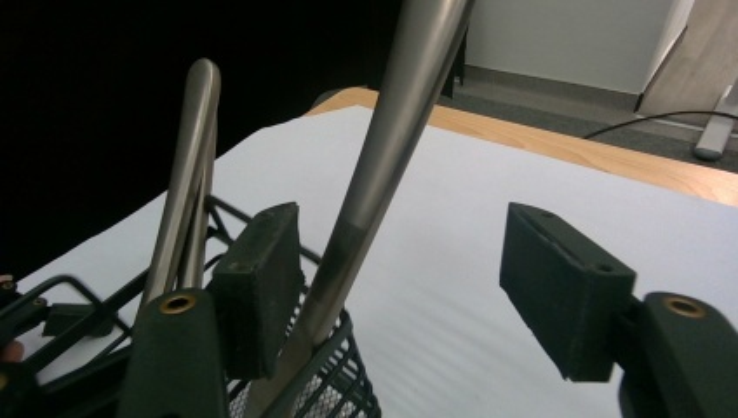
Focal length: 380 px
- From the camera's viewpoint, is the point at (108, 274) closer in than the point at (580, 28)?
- Yep.
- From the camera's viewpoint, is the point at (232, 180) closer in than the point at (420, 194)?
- Nope.
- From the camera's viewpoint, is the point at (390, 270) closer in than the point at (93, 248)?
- Yep.
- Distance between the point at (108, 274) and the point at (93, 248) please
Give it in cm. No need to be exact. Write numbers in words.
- Five centimetres.
